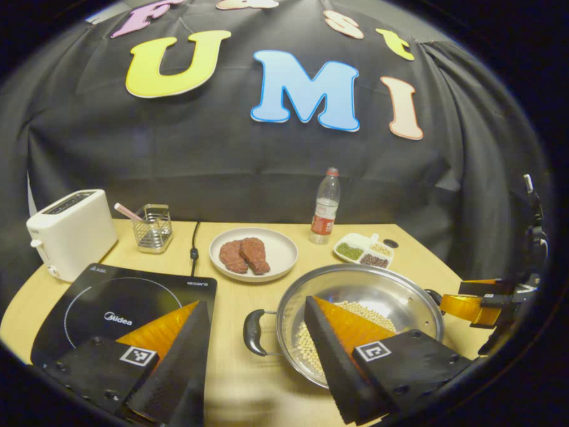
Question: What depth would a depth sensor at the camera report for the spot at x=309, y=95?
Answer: 0.557m.

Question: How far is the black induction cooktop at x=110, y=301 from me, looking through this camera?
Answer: 0.205m.

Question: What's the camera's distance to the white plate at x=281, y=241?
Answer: 0.559m.

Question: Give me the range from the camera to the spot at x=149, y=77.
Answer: 0.379m.

